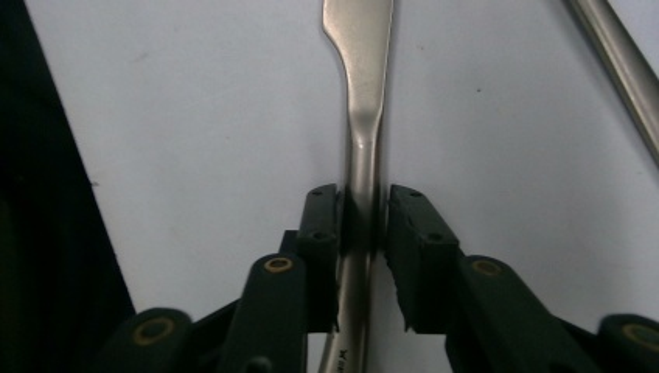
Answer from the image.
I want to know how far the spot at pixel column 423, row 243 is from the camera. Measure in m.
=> 0.07 m
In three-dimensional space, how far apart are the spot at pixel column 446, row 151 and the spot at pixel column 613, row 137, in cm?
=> 5 cm
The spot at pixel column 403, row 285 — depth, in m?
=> 0.08 m
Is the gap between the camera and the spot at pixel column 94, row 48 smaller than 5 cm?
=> no
